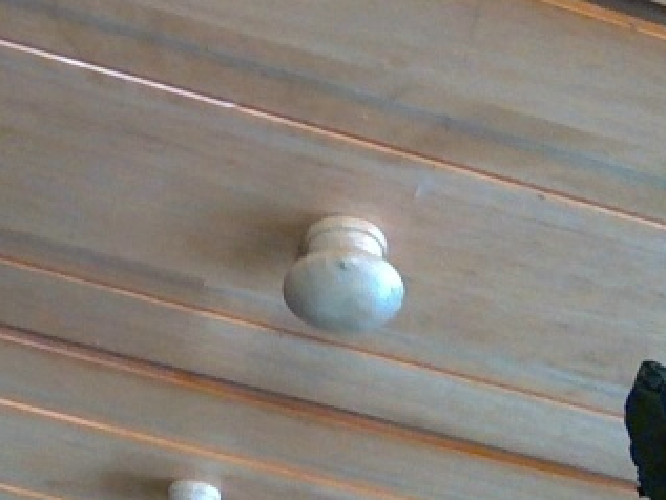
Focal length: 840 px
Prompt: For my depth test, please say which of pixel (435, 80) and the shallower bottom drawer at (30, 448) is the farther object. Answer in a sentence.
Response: Seen from the camera, of pixel (435, 80) and the shallower bottom drawer at (30, 448) the further one is the shallower bottom drawer at (30, 448).

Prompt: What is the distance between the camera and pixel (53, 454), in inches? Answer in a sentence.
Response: Along the camera's viewing axis, pixel (53, 454) is 11.3 inches out.

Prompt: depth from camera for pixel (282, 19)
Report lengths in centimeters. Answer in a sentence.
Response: Seen from the camera, pixel (282, 19) lies at a depth of 14.4 centimeters.

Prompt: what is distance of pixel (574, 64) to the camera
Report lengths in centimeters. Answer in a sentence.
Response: The camera sees pixel (574, 64) at a depth of 15.0 centimeters.

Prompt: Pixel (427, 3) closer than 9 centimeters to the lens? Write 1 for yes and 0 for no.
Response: 0

